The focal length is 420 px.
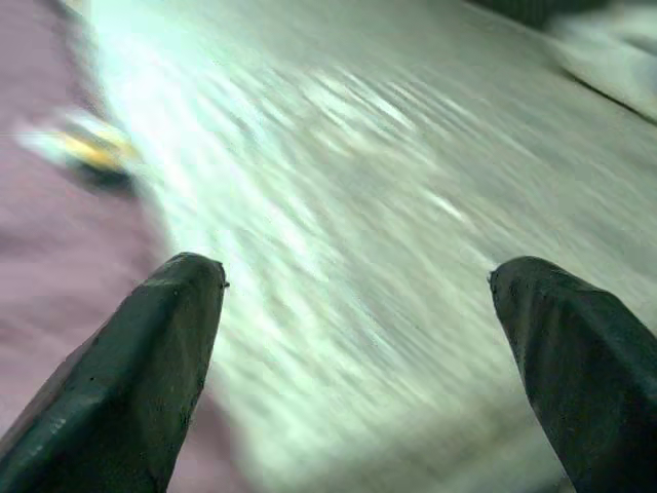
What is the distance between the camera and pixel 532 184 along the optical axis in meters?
0.535

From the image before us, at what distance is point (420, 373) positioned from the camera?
29.7cm

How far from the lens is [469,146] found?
22.99 inches

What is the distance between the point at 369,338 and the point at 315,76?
0.517 metres

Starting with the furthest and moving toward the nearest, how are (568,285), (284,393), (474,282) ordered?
(474,282), (284,393), (568,285)

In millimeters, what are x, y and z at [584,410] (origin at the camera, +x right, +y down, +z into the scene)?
(43, 28, 70)

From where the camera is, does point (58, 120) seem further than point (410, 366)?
Yes

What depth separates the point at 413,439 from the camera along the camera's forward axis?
0.265m

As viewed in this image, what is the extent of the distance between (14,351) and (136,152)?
262mm

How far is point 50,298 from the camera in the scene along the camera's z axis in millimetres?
246

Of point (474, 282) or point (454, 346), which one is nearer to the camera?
point (454, 346)

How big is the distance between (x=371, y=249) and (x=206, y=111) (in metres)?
0.302

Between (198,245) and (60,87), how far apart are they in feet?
0.897

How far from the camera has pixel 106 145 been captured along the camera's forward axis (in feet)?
1.312

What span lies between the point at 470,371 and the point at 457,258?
12.2 centimetres

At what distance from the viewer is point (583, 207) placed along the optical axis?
1.686 ft

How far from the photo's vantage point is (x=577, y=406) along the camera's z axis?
72mm

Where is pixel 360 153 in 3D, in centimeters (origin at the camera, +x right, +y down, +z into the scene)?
(3.8, -11.2, 51.7)

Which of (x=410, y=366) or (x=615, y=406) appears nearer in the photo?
(x=615, y=406)

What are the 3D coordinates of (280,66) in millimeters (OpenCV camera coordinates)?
(-84, -300, 700)

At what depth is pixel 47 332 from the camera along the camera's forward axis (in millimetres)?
227

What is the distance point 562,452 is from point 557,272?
0.113 feet

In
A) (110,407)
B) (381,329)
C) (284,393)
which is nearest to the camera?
(110,407)
